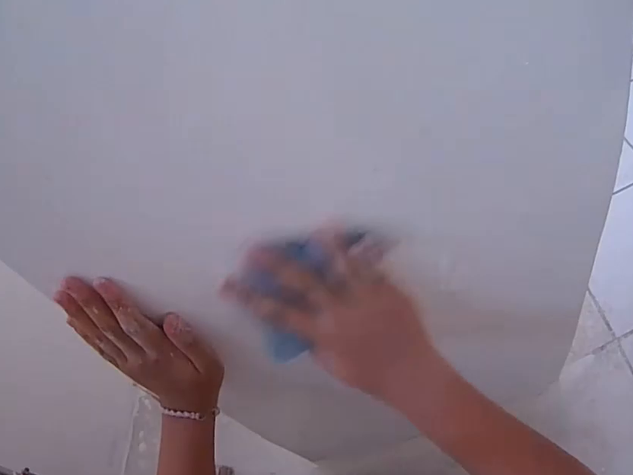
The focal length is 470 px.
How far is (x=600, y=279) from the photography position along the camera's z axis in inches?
32.00

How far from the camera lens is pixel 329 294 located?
0.324 metres

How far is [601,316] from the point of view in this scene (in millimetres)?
777

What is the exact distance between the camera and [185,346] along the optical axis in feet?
1.157

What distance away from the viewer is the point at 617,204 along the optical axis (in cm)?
90.0

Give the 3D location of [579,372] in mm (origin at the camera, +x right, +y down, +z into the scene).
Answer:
(473, 267, 740)

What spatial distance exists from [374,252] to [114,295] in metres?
0.181

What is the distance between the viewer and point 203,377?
37.1cm

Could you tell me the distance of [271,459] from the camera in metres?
0.938

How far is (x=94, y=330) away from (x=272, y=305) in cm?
14.1

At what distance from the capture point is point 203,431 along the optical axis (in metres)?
0.393

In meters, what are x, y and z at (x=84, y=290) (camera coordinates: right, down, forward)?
(-0.161, 0.043, 0.299)

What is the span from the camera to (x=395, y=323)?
0.336 meters

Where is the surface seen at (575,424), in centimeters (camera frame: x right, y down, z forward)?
(44.4, 35.0, 68.7)
